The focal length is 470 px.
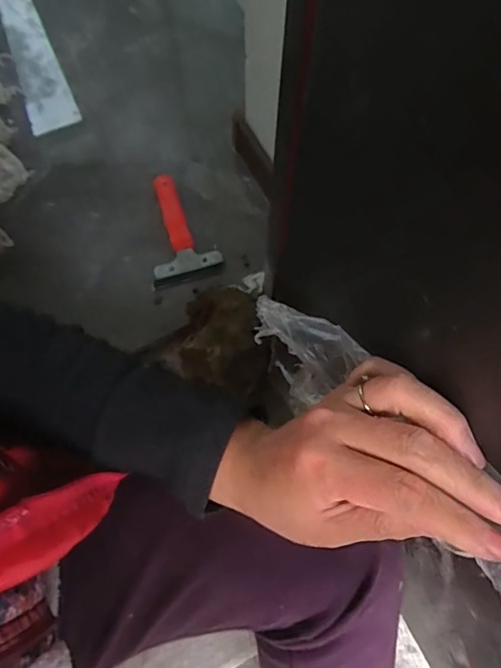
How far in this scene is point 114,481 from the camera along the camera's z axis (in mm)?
359

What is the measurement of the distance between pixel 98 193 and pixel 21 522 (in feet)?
2.220

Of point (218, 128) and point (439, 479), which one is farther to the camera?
point (218, 128)

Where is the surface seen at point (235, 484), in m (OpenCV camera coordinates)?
(-0.009, 0.090, 0.285)

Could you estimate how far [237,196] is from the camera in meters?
0.871

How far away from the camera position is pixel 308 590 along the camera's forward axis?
13.38 inches

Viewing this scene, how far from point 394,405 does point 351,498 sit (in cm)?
4.7

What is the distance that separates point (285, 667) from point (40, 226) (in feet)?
2.398

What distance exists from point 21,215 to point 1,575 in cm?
70.6

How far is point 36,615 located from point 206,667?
374 millimetres

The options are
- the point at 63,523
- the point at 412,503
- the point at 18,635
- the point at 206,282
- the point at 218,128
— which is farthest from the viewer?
the point at 218,128

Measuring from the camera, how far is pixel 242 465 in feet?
0.932

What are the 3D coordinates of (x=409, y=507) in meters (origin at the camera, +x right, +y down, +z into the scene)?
(0.066, 0.072, 0.198)

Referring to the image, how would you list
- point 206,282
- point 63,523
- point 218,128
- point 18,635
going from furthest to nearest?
point 218,128 → point 206,282 → point 63,523 → point 18,635

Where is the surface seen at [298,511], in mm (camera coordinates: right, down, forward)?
(25, 92, 246)

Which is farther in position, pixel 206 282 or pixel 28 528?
pixel 206 282

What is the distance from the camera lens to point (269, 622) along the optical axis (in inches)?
14.38

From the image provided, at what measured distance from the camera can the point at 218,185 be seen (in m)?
0.881

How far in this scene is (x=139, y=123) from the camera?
98.5 cm

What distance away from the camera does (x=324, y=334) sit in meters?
0.334

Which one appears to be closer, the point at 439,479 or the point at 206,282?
the point at 439,479

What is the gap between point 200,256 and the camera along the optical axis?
2.496 feet

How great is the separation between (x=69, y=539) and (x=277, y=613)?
17.1 cm
